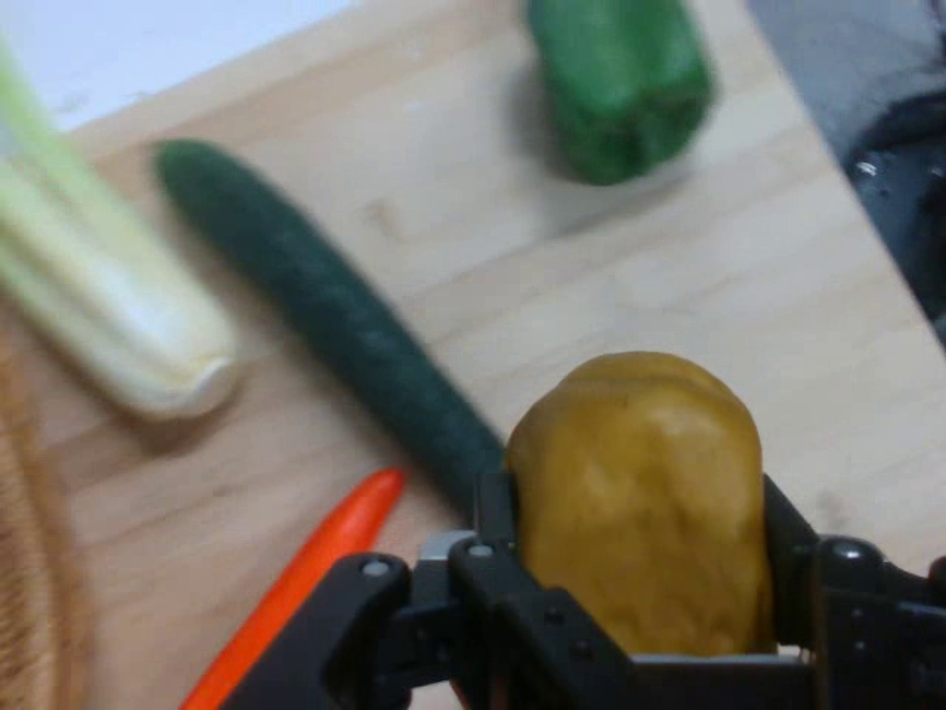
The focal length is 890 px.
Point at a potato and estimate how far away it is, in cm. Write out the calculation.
Location: (640, 496)
Edges: (520, 514), (763, 497)
Apparent size = √((763 − 520)² + (514 − 497)²) = 244 px
True size ≈ 4.1 cm
Depth = focal length × true size ÷ apparent size = 890 × 4.1 ÷ 244 = 15.0 cm
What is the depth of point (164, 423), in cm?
38.8
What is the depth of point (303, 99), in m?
0.410
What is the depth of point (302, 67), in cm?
41.3
